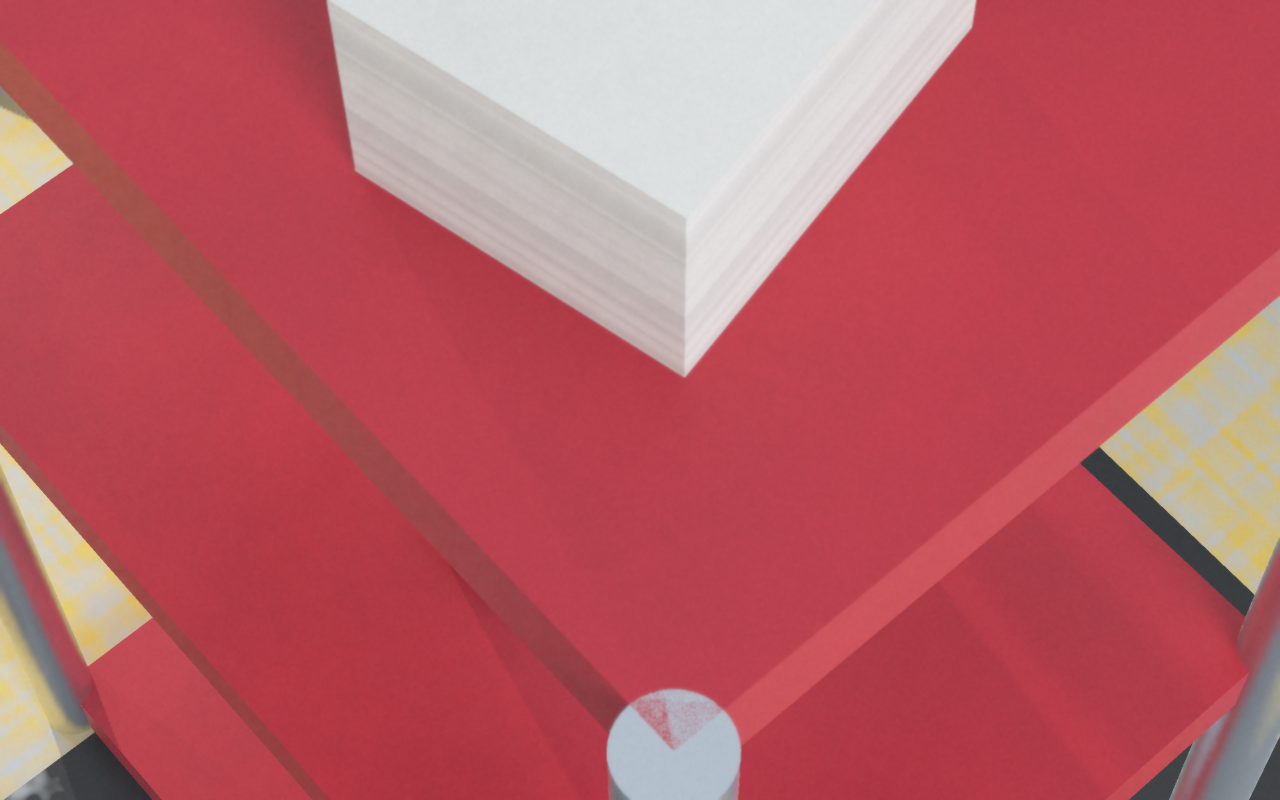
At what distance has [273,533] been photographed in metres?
0.56

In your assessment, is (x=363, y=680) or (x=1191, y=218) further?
(x=363, y=680)

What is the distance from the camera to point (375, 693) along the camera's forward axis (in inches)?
21.32

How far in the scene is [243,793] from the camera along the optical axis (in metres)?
0.74

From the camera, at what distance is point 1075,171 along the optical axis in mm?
361

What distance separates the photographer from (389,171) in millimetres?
355

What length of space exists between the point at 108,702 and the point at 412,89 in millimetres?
448

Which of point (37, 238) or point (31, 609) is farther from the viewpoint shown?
point (31, 609)

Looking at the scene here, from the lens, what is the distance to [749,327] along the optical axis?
13.80 inches

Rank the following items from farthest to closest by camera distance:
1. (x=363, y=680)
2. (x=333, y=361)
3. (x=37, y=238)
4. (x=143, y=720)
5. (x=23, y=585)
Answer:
(x=143, y=720), (x=23, y=585), (x=37, y=238), (x=363, y=680), (x=333, y=361)

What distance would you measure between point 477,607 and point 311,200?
0.658 feet

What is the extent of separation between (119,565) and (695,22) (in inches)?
10.40

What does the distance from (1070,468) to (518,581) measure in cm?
7.1

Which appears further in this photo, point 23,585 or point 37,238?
point 23,585

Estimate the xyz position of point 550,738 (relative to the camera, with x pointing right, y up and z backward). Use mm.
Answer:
(-16, -62, -537)

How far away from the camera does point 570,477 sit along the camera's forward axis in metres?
0.34

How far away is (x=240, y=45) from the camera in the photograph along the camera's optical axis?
14.60 inches

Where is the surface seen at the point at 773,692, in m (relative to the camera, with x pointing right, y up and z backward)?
(0.015, -0.033, -0.336)

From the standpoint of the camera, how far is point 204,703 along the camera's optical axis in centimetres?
75.4

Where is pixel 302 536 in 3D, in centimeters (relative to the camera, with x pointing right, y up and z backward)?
(-6.4, -2.6, -55.7)

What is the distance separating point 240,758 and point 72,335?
0.649ft

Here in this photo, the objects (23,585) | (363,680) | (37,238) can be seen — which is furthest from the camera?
(23,585)

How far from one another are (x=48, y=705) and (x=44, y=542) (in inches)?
2.33
